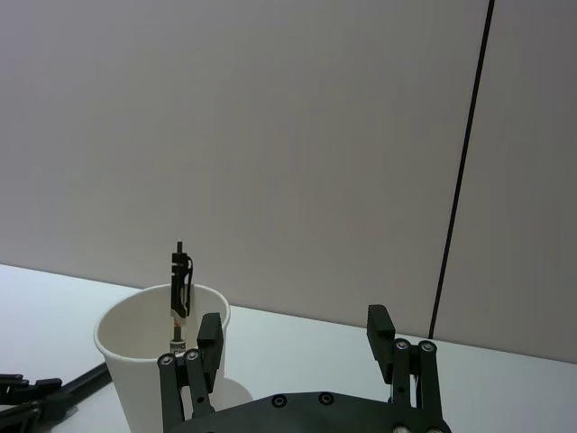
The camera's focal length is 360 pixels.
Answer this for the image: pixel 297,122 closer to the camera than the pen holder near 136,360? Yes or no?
No
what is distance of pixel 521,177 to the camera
~31.1 cm
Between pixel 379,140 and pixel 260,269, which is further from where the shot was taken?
Pixel 260,269
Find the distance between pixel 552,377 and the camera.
~34.7 cm
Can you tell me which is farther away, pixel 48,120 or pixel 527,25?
Pixel 48,120
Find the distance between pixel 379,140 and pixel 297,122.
~8.1 cm
